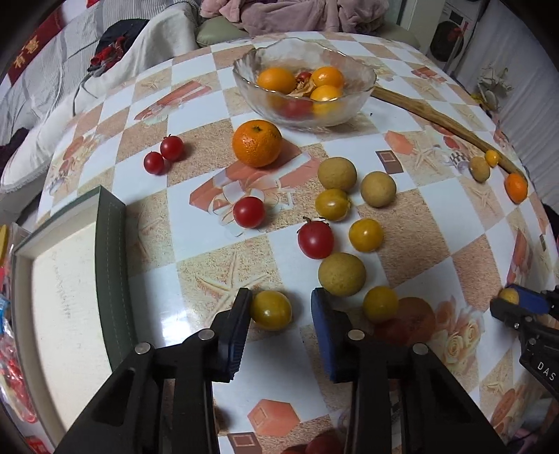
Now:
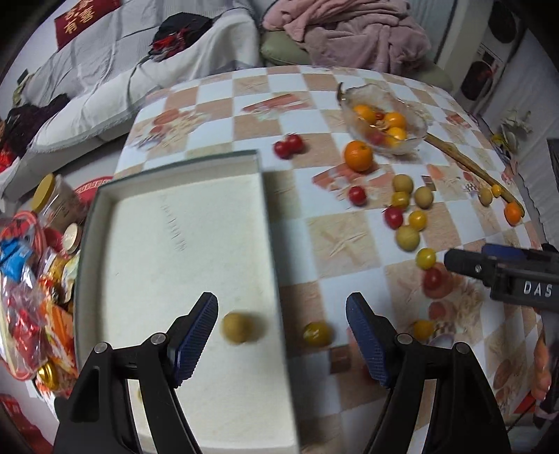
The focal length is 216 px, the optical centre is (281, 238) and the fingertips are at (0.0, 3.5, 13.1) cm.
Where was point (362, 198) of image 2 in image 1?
[257, 216]
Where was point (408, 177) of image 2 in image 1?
[345, 162]
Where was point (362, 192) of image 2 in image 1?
[257, 205]
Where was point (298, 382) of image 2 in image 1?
out of view
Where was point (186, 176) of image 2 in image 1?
[63, 228]
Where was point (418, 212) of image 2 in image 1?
[366, 220]
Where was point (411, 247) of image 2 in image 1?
[350, 289]
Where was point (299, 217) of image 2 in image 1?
[169, 262]
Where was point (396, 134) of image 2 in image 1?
[323, 95]
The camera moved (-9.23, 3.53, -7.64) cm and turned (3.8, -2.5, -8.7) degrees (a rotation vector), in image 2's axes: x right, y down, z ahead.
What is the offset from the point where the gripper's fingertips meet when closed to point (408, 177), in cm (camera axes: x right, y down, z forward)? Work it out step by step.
In image 1: (345, 162)
Lens distortion: too large to triangulate
Depth by eye ~ 21.0 cm
Right of the camera ~ 14.6 cm
Down from the camera ~ -7.0 cm
From the fingertips = (right, down, depth) - fingertips = (14.6, -7.0, 21.0) - (0.0, 3.5, 13.1) = (14.6, -10.5, 7.9) cm
If I closed now, would that point be between the fingertips? no
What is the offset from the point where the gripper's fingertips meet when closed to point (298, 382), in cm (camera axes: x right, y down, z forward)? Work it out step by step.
In image 1: out of view, so can't triangulate
Depth by eye ~ 15.3 cm
Right of the camera ~ 1.4 cm
Down from the camera ~ 12.2 cm
From the fingertips = (right, down, depth) - fingertips = (1.4, 12.2, 15.3) - (0.0, 3.5, 13.1) = (1.4, 8.7, 2.2) cm
If I closed now, would that point be between the fingertips? no
